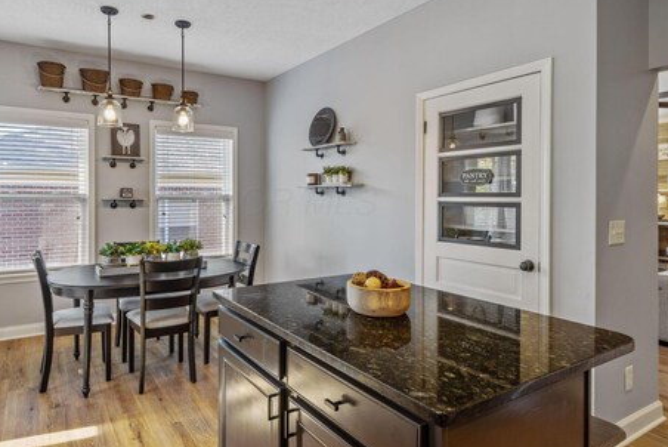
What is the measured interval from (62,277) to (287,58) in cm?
298

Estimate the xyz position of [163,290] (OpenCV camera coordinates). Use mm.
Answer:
(-1240, 484, 3112)

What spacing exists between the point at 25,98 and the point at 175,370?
9.60ft

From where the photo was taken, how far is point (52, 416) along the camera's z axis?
8.79 feet

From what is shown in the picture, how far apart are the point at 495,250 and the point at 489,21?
1458 millimetres

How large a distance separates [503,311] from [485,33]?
6.22ft

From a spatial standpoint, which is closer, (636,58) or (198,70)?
(636,58)

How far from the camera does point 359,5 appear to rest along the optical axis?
10.9 feet

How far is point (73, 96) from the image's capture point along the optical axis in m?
4.13

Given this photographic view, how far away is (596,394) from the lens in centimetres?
263

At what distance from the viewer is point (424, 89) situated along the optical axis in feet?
11.0

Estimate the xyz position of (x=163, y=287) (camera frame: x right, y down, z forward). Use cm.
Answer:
(-124, 46, 310)

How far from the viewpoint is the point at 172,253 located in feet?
12.2

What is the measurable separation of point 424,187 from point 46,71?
11.8ft

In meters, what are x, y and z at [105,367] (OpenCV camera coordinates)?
(-1.79, 1.12, 3.34)

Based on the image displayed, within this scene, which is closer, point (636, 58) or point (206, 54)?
point (636, 58)

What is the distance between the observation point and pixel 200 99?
16.2 ft

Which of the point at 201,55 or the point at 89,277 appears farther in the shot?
the point at 201,55

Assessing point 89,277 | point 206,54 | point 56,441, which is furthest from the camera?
point 206,54

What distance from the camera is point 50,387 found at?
306 cm

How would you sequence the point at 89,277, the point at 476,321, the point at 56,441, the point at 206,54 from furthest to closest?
1. the point at 206,54
2. the point at 89,277
3. the point at 56,441
4. the point at 476,321

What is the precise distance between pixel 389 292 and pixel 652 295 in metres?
2.06

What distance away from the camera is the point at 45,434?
2486 mm
